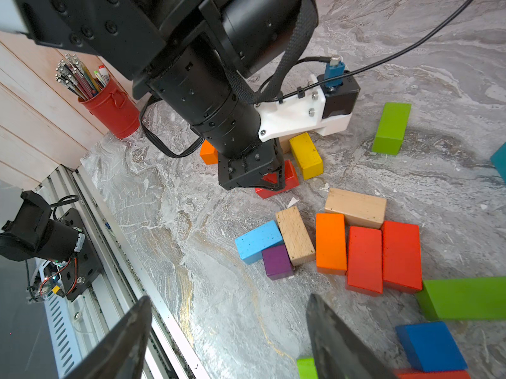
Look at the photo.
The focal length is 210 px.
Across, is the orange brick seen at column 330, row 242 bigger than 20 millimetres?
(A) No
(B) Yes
B
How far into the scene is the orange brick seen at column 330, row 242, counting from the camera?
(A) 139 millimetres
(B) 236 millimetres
B
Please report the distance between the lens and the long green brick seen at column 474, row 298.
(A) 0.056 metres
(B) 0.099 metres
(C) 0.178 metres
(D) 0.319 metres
C
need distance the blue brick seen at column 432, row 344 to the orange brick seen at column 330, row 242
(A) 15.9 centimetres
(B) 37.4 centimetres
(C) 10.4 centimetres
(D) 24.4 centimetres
C
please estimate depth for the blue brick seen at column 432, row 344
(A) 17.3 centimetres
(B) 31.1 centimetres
A
